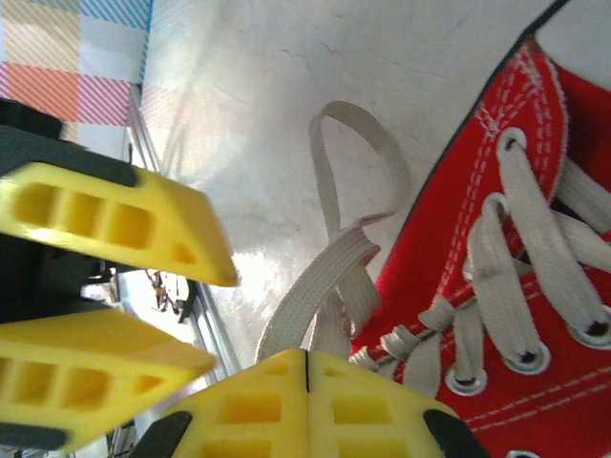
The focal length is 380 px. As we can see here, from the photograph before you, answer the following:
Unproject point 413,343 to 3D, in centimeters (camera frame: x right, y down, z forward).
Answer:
(3.0, 3.0, 10.0)

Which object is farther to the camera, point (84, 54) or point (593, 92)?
point (84, 54)

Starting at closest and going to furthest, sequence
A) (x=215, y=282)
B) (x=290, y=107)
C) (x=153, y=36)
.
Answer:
(x=215, y=282) < (x=290, y=107) < (x=153, y=36)

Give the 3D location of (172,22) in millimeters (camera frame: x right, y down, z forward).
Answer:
(-146, -236, 421)

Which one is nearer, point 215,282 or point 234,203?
point 215,282

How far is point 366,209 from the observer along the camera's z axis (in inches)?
7.31

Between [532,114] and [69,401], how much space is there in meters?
0.135

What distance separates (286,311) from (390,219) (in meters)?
0.089

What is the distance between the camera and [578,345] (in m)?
0.080

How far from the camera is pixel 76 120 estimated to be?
622mm

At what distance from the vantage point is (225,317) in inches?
13.35

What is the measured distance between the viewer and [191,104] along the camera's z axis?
382 mm

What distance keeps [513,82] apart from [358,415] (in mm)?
86

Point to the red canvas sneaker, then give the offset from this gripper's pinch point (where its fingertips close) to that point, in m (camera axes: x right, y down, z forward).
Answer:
(534, 192), offset (0.051, -0.044, -0.009)

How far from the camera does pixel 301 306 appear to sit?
0.102 metres

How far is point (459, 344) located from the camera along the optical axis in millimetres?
90

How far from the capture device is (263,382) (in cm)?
7.4

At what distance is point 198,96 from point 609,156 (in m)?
0.352
